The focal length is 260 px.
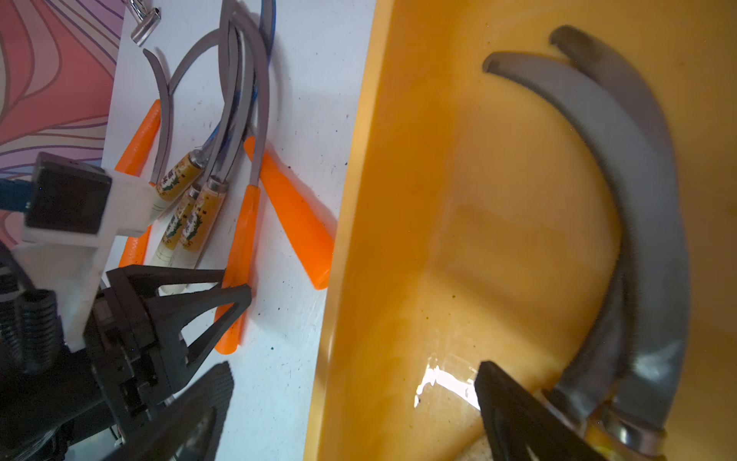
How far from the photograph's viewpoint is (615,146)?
0.107 meters

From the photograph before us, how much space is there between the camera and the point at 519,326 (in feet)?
0.424

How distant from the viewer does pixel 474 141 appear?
0.141 meters

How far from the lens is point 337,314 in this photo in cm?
10.9

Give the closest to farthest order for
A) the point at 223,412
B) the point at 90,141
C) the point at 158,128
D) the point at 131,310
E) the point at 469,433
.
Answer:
the point at 223,412 → the point at 469,433 → the point at 131,310 → the point at 158,128 → the point at 90,141

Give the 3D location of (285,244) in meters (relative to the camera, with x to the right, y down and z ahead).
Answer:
(-0.060, 0.011, 0.217)

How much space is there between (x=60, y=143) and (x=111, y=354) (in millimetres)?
486

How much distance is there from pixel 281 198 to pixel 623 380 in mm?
214

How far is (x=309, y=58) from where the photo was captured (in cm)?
20.8

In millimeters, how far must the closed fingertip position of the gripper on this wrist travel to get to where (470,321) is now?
77

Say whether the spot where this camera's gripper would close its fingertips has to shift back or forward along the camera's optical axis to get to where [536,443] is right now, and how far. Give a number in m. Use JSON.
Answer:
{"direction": "back", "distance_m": 0.031}

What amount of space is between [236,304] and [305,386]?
0.085m

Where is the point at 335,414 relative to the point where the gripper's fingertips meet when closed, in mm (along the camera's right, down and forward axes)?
(-10, 26, 20)

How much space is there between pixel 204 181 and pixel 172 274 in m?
0.096

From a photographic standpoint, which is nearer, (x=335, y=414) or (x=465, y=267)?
(x=335, y=414)

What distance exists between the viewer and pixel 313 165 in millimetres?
203

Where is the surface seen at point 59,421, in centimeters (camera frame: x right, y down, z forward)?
(-17.3, 10.4, 14.9)

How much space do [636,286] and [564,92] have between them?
82 millimetres

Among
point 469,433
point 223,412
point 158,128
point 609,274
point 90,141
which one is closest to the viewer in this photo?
point 223,412

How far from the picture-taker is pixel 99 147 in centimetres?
45.4

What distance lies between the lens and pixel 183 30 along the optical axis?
311 millimetres

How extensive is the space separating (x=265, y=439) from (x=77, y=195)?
218 mm

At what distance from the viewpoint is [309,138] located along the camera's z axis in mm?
206

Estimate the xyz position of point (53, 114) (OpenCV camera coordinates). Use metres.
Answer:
(-0.484, -0.172, 0.408)

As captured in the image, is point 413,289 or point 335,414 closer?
point 335,414

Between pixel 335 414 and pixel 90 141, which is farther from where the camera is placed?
pixel 90 141

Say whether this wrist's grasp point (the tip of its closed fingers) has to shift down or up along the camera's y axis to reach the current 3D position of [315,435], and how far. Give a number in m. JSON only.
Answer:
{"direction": "down", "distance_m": 0.030}
